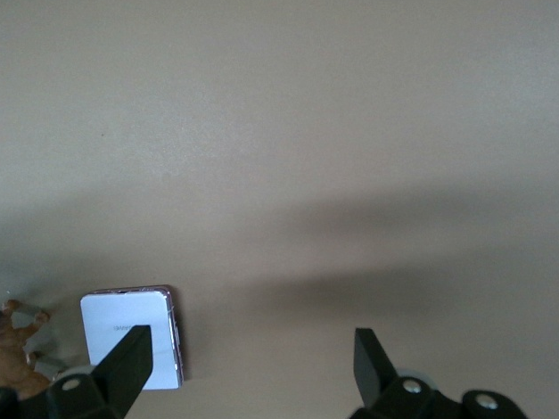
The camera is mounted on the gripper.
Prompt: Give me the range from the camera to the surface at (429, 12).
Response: 25.6 cm

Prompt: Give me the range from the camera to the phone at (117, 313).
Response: 27.5 cm

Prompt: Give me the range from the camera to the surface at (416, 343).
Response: 28.3 cm

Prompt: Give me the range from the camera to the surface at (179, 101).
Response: 27.2 cm

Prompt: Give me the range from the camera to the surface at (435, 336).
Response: 28.2 cm

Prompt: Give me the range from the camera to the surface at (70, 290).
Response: 29.3 cm

